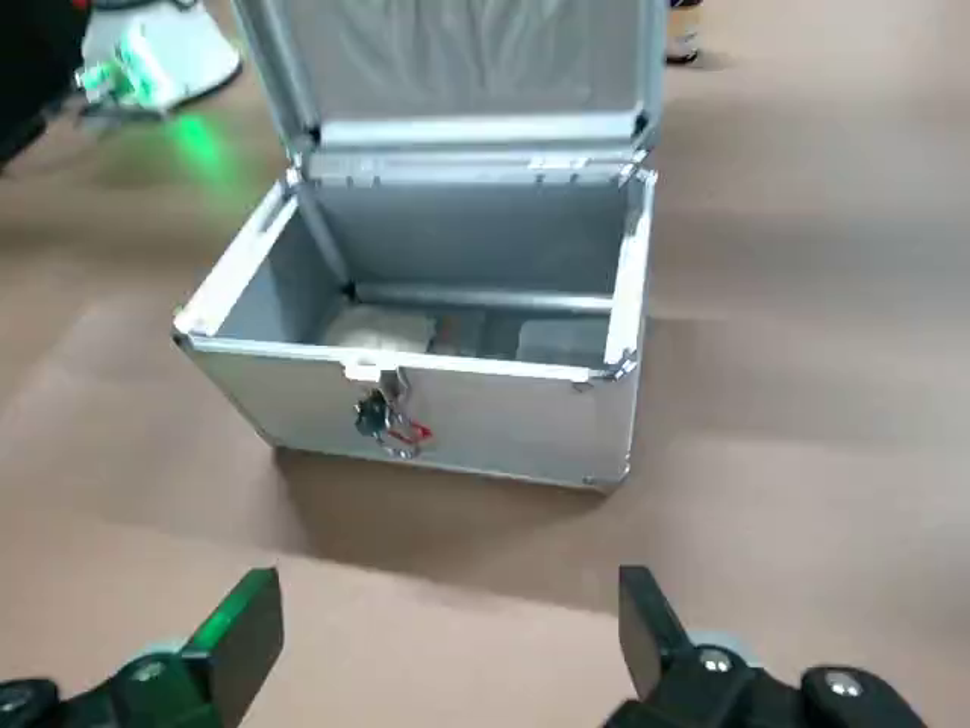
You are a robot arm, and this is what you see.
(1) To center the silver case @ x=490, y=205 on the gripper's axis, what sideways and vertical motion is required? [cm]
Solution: 1.0 cm to the right, 13.3 cm up
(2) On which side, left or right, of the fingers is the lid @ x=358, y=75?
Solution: left
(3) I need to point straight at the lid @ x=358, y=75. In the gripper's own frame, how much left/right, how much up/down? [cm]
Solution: 7.6 cm to the left, 21.7 cm up
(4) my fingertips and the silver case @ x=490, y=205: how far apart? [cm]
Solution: 28.5 cm
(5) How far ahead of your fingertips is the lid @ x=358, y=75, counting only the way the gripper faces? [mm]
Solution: 251 mm
